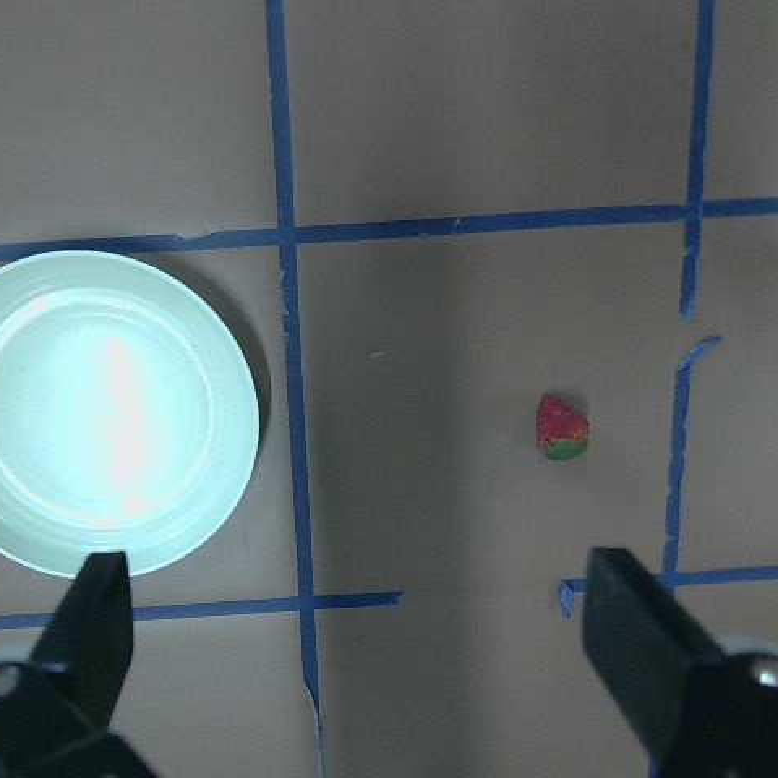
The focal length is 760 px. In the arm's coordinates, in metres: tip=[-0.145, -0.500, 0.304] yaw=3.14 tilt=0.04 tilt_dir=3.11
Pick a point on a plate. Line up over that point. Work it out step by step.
Plate: at (88, 414)
Where the gripper would land: (313, 347)
Error right in the image ≈ -0.136 m
Error up in the image ≈ -0.037 m
Image right, in the arm's axes = (cos(yaw), sin(yaw)) = (cos(3.14), sin(3.14)) = (-1.000, 0.002)
Image up, in the arm's axes = (-sin(yaw), cos(yaw)) = (-0.002, -1.000)
Move = error right × image right + error up × image up = -0.136 × (-1.000, 0.002) + (-0.037) × (-0.002, -1.000) = (0.136, 0.037) m
New position = tip + move = (-0.145, -0.500) + (0.136, 0.037) = (-0.009, -0.463) m
Length of the move = √(0.136² + 0.037²) = 0.141 m
Already lined up (within 0.02 m)? 0.141 ≥ 0.02, so no
